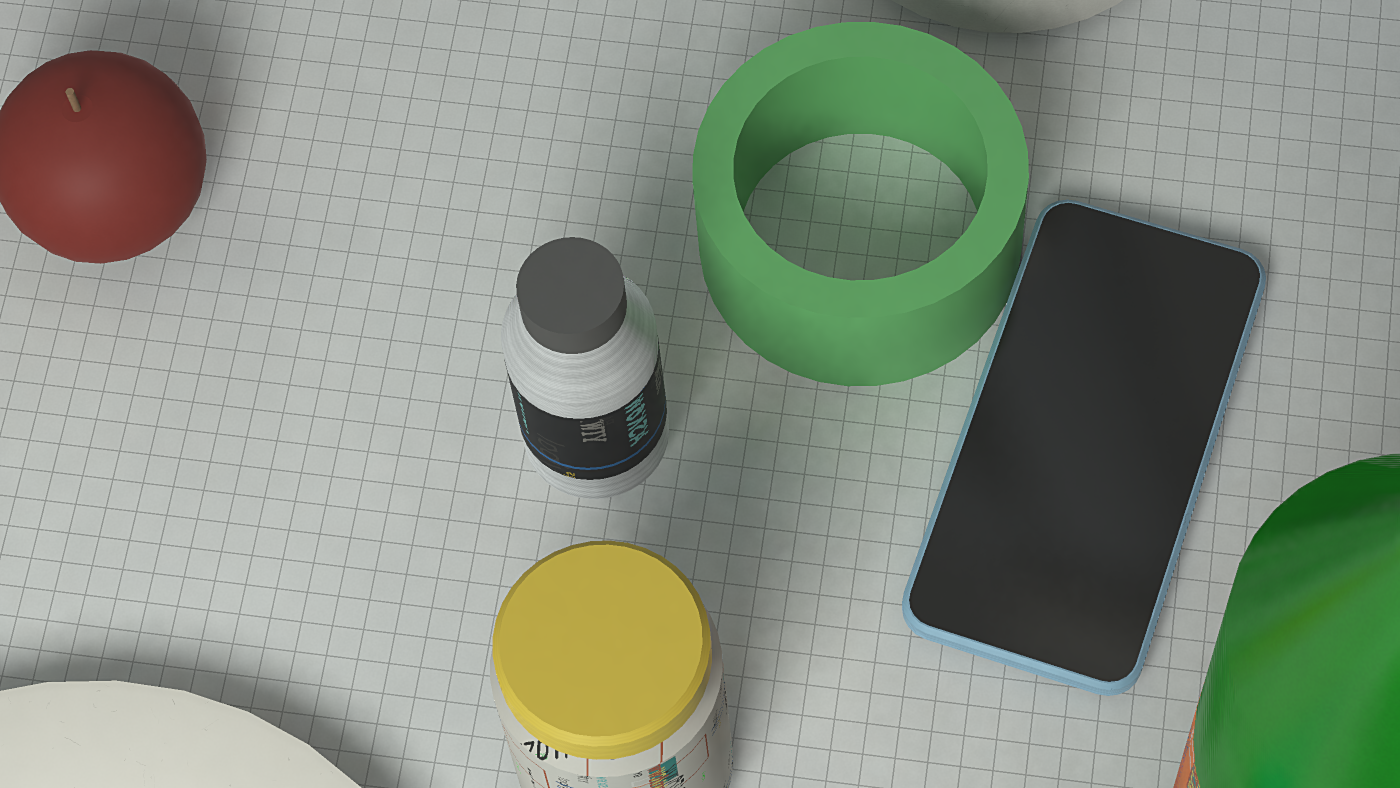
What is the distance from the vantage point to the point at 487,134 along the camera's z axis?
1038mm

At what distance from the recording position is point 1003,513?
968 millimetres

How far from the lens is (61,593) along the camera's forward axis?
97.9 cm

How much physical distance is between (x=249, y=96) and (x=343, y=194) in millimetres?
48

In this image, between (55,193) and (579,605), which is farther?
(55,193)

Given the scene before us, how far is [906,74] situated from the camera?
0.992 metres

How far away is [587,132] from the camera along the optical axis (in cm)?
103.7

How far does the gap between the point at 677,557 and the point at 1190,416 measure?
0.160m

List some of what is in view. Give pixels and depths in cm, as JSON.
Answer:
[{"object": "phone", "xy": [1085, 447], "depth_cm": 97.5}, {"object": "jar", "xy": [610, 674], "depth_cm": 84.7}]

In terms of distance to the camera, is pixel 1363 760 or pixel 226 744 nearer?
pixel 1363 760

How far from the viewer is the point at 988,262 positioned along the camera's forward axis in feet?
3.143

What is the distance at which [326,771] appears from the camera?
93.4 cm

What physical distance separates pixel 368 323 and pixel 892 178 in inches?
6.71

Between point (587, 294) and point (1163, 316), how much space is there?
195mm

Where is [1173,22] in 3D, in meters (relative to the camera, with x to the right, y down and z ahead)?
(0.152, -0.119, 1.044)

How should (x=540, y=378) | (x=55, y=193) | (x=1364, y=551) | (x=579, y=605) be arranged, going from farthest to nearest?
(x=55, y=193) > (x=540, y=378) > (x=579, y=605) > (x=1364, y=551)

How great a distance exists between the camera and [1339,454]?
38.57 inches

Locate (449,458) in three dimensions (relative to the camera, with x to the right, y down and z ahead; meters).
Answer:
(-0.076, 0.020, 0.992)
